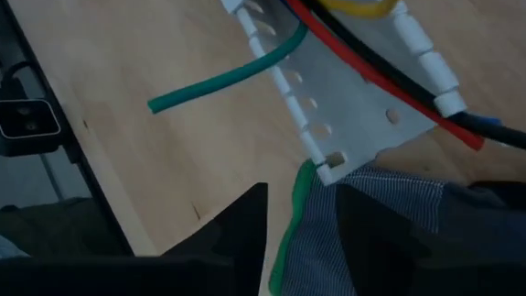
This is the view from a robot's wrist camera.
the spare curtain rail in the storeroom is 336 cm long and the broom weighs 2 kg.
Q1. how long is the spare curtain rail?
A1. the spare curtain rail is 336 cm long.

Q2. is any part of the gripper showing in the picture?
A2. yes, its dark fingers

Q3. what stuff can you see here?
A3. green, red, black and yellow cables, a pale slotted channel, dark fabric with a green edge

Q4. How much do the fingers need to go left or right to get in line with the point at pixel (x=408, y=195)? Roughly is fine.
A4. 0.04 metres right

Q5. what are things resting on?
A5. a light wooden surface

